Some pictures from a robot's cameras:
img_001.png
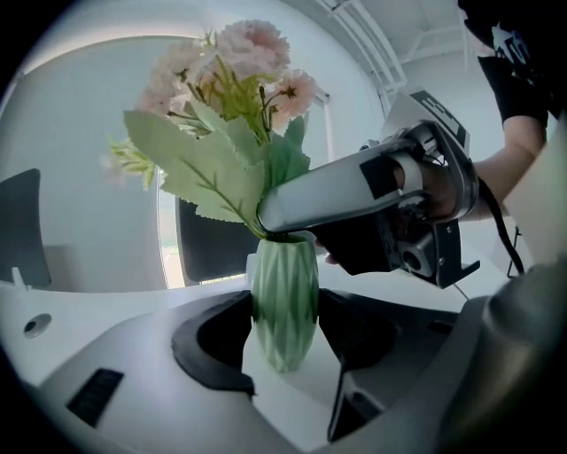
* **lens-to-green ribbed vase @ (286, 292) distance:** 88 mm
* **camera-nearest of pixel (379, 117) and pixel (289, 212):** Pixel (289, 212)
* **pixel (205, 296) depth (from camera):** 201 mm
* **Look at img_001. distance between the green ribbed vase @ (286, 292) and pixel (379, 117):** 1525 mm
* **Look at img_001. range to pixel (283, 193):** 69 mm
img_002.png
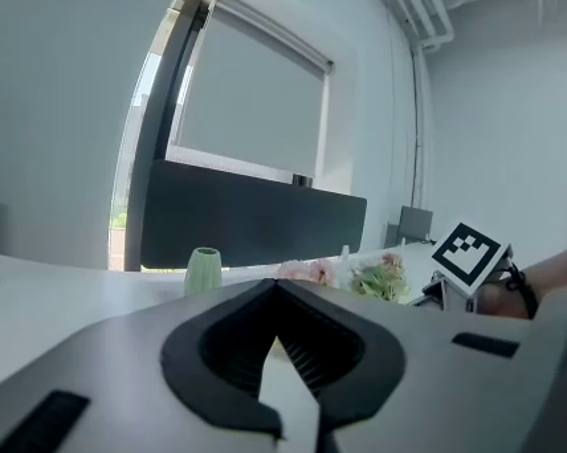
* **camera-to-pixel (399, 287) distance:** 424 mm
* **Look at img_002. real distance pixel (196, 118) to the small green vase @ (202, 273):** 553 mm
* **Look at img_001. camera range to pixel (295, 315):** 87 mm
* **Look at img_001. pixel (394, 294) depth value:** 191 mm
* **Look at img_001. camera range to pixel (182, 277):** 422 mm
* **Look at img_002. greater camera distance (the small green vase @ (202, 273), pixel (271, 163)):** Pixel (271, 163)
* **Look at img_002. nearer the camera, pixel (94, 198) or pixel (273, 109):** Pixel (94, 198)
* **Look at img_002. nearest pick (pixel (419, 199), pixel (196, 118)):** Pixel (196, 118)
